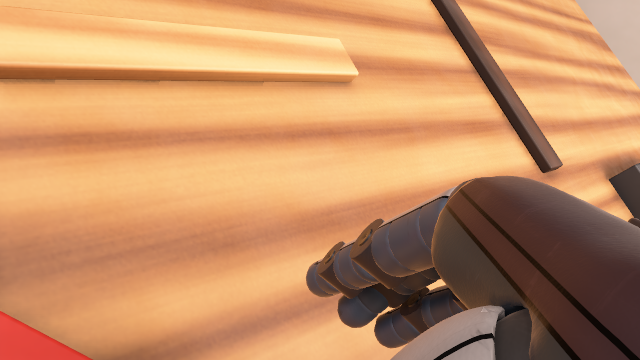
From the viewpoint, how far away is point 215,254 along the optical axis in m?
0.243

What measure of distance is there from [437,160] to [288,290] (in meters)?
0.183

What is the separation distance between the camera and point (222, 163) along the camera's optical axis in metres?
0.273

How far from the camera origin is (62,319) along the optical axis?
0.191 m

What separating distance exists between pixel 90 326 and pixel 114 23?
5.39 inches

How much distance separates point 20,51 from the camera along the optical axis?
22.3cm

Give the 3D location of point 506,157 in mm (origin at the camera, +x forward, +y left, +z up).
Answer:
(476, -151, 18)

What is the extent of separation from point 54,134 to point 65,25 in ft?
0.165

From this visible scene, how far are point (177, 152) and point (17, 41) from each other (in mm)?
75

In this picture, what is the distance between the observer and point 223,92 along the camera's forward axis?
0.983 feet

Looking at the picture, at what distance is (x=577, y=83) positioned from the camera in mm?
723

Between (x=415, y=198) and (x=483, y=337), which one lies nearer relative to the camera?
(x=483, y=337)

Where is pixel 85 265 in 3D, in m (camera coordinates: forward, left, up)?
(0.206, 0.082, -0.030)

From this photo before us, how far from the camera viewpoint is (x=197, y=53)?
287mm

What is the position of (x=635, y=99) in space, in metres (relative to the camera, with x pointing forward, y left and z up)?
(0.875, -0.470, 0.120)

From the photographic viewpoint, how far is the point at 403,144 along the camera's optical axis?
0.385 metres

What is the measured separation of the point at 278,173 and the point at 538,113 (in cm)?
37.5

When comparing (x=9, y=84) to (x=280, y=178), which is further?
(x=280, y=178)

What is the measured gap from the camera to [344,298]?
0.184 m

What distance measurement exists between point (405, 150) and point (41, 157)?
22.9cm

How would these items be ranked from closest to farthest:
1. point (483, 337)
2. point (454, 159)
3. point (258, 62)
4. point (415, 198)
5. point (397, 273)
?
point (483, 337), point (397, 273), point (258, 62), point (415, 198), point (454, 159)

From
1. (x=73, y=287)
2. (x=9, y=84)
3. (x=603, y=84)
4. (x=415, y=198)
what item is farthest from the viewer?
(x=603, y=84)

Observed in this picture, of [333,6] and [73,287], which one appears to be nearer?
[73,287]
